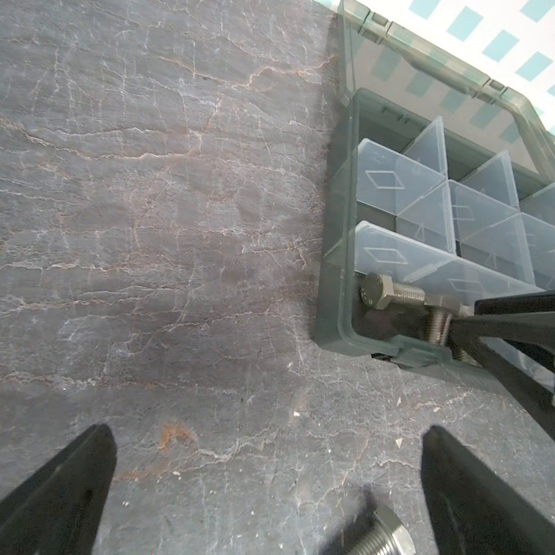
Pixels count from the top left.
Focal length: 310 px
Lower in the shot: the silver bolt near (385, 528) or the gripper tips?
the silver bolt near (385, 528)
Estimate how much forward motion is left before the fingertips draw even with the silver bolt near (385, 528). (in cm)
roughly 3.0 cm
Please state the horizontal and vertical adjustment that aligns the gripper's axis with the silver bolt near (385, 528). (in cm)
right by 6.8 cm and down by 10.8 cm
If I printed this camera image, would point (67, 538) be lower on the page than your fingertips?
yes
